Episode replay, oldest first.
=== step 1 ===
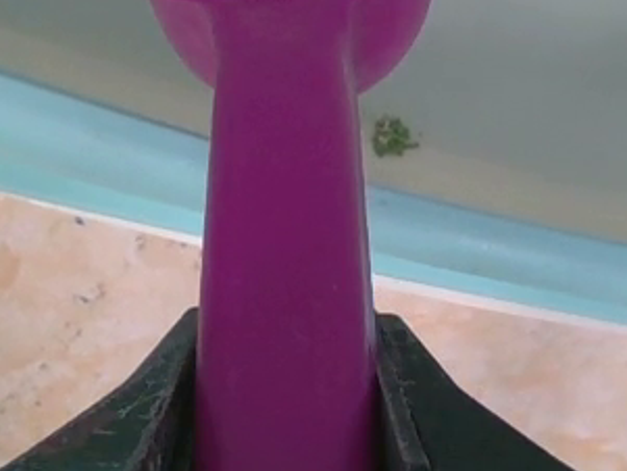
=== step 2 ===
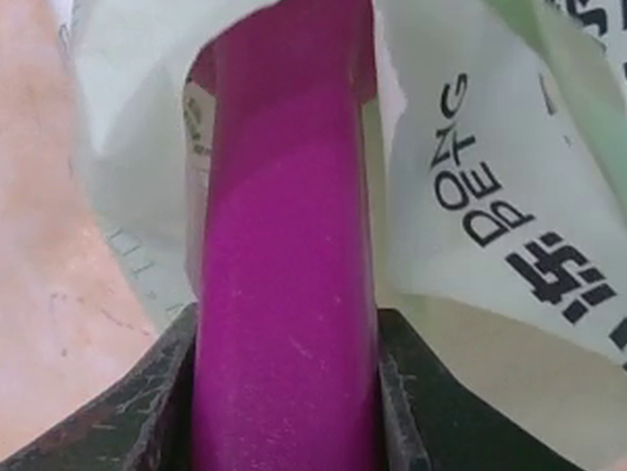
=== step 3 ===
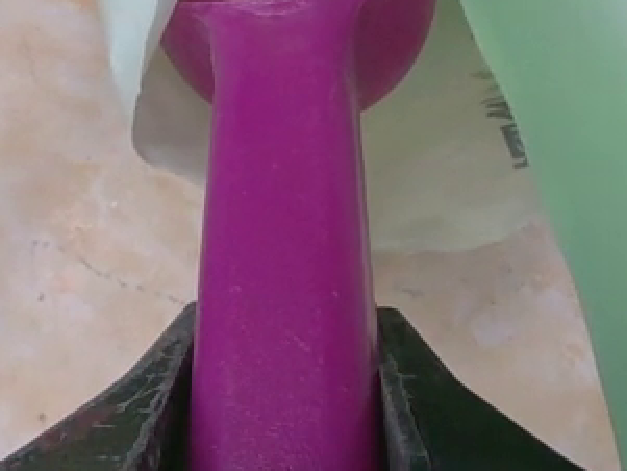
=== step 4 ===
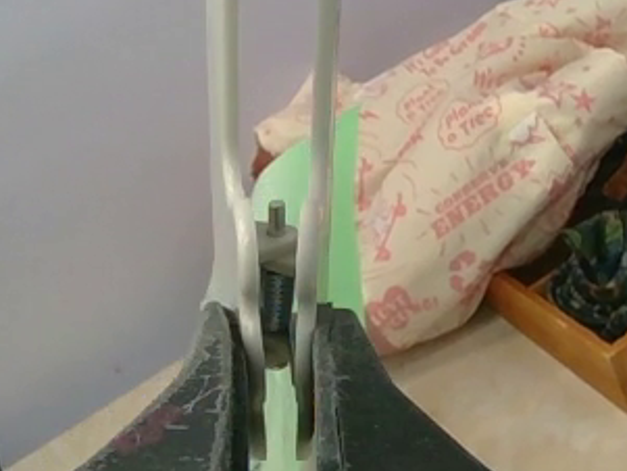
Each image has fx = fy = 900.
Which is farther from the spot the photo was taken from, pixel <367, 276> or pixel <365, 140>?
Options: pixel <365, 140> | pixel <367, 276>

pixel <365, 140>

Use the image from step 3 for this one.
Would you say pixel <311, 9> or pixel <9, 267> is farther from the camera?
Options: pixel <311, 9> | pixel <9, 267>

pixel <9, 267>

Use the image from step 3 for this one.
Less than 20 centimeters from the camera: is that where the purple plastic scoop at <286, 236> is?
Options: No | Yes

Yes

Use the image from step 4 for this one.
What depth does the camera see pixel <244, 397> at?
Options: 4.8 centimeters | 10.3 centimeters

10.3 centimeters

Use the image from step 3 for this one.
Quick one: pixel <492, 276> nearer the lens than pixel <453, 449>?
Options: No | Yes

No

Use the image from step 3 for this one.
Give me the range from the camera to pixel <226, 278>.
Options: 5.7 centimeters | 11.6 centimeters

11.6 centimeters

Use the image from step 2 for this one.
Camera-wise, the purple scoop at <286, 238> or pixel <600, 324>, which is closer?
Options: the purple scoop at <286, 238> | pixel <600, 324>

the purple scoop at <286, 238>

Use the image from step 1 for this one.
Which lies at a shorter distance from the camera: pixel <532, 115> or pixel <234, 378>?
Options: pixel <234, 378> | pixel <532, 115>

pixel <234, 378>

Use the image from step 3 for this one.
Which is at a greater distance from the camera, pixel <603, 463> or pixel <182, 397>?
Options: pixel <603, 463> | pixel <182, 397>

pixel <603, 463>

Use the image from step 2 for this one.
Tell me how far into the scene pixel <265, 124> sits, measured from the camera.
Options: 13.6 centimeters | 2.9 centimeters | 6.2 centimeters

13.6 centimeters

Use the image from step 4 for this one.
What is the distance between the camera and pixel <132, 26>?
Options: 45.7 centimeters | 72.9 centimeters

72.9 centimeters

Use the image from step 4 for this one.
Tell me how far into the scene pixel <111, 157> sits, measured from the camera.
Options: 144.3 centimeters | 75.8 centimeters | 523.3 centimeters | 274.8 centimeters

75.8 centimeters

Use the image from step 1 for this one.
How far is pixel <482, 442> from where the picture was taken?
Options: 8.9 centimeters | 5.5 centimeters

8.9 centimeters

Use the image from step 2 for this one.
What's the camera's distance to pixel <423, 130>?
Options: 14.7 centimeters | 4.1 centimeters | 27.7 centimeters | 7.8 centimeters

14.7 centimeters

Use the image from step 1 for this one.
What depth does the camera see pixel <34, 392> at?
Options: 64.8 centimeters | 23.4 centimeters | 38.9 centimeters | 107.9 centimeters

38.9 centimeters

